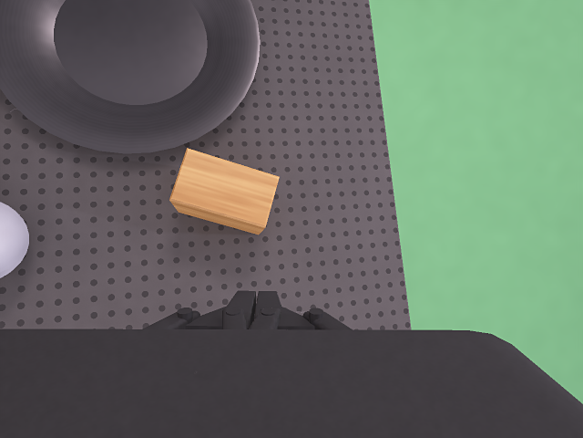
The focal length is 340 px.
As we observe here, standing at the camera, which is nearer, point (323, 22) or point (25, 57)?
point (25, 57)

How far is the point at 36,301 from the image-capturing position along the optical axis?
250mm

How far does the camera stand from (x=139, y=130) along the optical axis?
0.272 meters

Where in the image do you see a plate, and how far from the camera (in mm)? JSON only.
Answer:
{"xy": [127, 67], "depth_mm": 286}

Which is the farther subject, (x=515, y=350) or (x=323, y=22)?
(x=323, y=22)

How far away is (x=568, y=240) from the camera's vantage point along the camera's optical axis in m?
1.451

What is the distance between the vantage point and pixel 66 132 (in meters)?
0.259

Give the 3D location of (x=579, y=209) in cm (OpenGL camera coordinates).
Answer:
(126.4, 4.2, -148.7)

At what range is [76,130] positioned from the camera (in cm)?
26.2

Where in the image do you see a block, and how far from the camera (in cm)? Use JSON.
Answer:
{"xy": [223, 192], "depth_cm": 23.8}

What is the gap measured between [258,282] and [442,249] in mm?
1215

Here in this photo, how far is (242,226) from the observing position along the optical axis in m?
0.266

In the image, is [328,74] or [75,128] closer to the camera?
[75,128]

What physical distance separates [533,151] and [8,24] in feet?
5.822

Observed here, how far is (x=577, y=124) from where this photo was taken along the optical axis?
155.8cm

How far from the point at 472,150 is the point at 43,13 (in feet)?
4.934

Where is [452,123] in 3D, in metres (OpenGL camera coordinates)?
(0.676, 0.400, -1.427)

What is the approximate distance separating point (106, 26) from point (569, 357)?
181.9 centimetres

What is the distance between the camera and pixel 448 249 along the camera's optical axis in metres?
1.334
